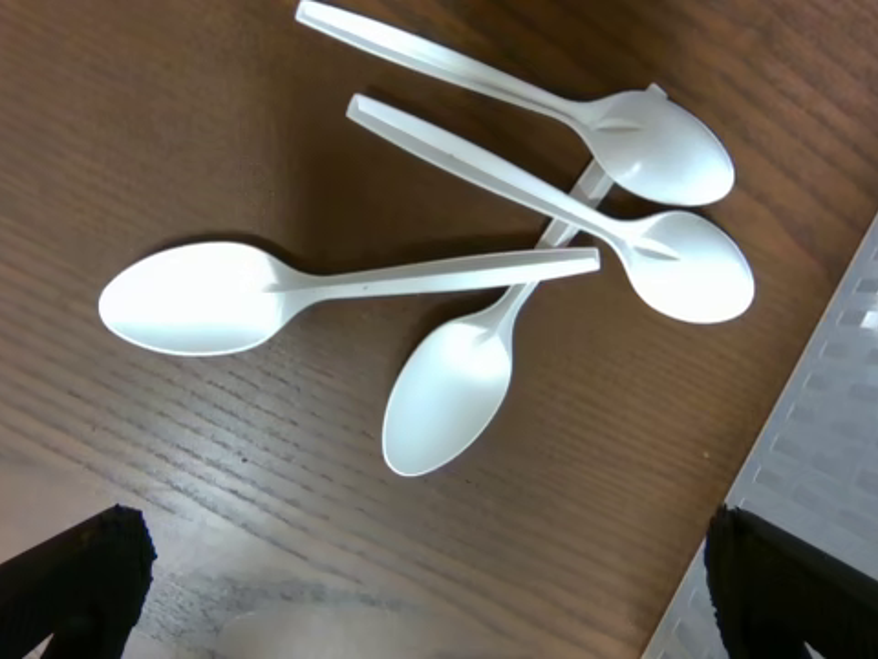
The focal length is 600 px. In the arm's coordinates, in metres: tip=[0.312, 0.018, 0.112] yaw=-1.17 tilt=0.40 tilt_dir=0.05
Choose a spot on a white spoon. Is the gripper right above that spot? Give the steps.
White spoon: at (203, 299)
Spot straight below the gripper: (370, 395)
Error right in the image ≈ -0.056 m
Error up in the image ≈ 0.035 m
Image right, in the arm's axes = (cos(yaw), sin(yaw)) = (cos(-1.17), sin(-1.17)) = (0.390, -0.921)
Image up, in the arm's axes = (-sin(yaw), cos(yaw)) = (0.921, 0.390)
Move = error right * image right + error up * image up = -0.056 * (0.390, -0.921) + 0.035 * (0.921, 0.390) = (0.010, 0.065) m
New position = tip + move = (0.312, 0.018) + (0.010, 0.065) = (0.322, 0.083) m
Length of the move = sqrt(0.010^2 + 0.065^2) = 0.066 m
Lined up (within 0.02 m)? 0.066 >= 0.02, so no
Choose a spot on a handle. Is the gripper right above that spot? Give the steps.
Handle: at (487, 271)
Spot straight below the gripper: (370, 395)
Error right in the image ≈ 0.040 m
Error up in the image ≈ 0.045 m
Image right, in the arm's axes = (cos(yaw), sin(yaw)) = (cos(-1.17), sin(-1.17)) = (0.390, -0.921)
Image up, in the arm's axes = (-sin(yaw), cos(yaw)) = (0.921, 0.390)
Move = error right * image right + error up * image up = 0.040 * (0.390, -0.921) + 0.045 * (0.921, 0.390) = (0.057, -0.019) m
New position = tip + move = (0.312, 0.018) + (0.057, -0.019) = (0.369, -0.001) m
Length of the move = sqrt(0.057^2 + (-0.019)^2) = 0.060 m
Lined up (within 0.02 m)? 0.060 >= 0.02, so no
